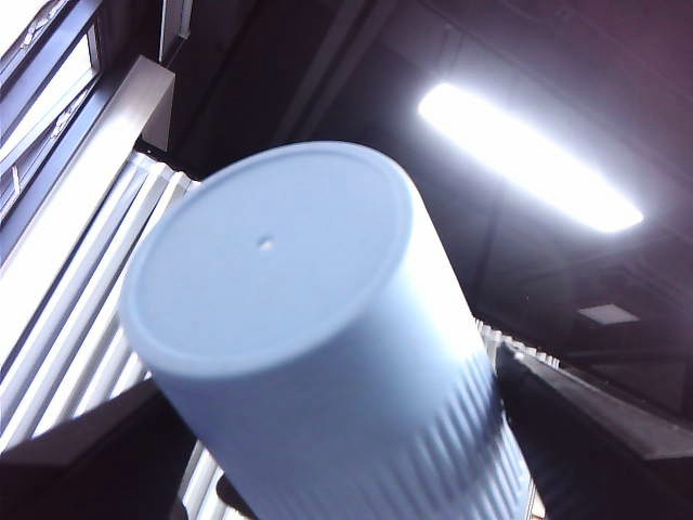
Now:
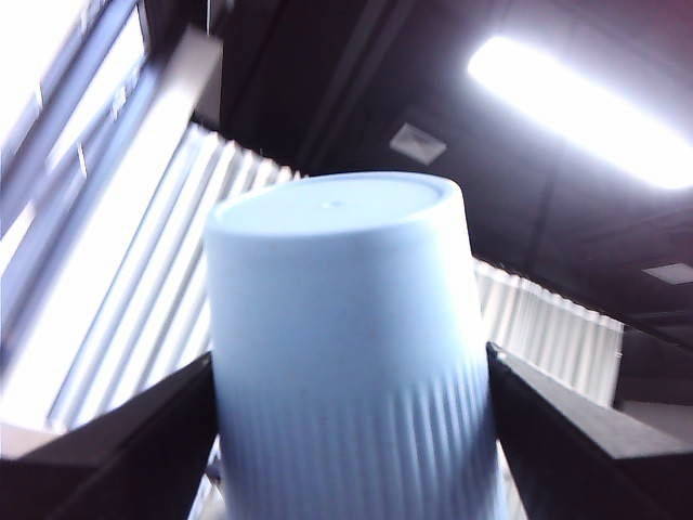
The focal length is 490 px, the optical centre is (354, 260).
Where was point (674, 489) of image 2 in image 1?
on the gripper
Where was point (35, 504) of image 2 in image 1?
on the gripper
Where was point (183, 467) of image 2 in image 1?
on the gripper
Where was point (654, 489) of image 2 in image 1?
on the gripper
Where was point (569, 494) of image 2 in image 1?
on the gripper
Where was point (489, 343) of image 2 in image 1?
moved
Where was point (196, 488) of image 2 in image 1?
on the gripper
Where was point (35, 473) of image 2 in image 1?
on the gripper
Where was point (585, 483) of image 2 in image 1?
on the gripper
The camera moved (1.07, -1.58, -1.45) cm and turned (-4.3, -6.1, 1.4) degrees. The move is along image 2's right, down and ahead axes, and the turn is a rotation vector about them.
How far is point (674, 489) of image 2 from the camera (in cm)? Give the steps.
Match in image 1: it moves with the camera, so can't triangulate
Depth: about 6.5 cm
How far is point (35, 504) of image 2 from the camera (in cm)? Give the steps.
Match in image 1: it moves with the camera, so can't triangulate
Depth: about 6.3 cm
